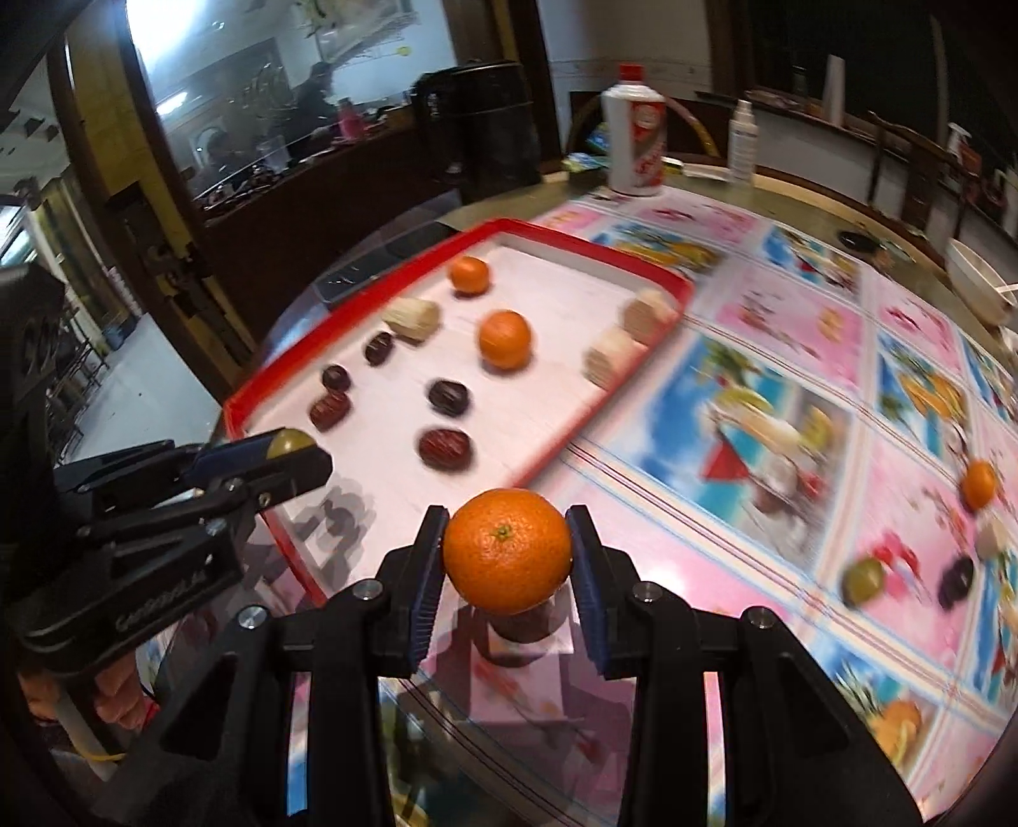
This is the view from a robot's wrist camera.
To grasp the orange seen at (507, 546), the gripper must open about 0.034m.
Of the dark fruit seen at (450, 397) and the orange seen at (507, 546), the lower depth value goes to the orange.
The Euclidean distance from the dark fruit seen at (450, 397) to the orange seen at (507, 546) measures 0.139m.
